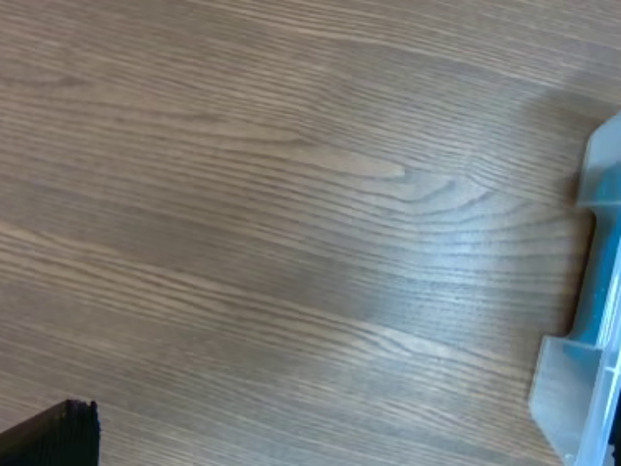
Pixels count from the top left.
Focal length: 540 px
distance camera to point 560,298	40 cm.
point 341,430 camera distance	41 cm.
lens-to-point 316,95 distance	42 cm.
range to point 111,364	43 cm.
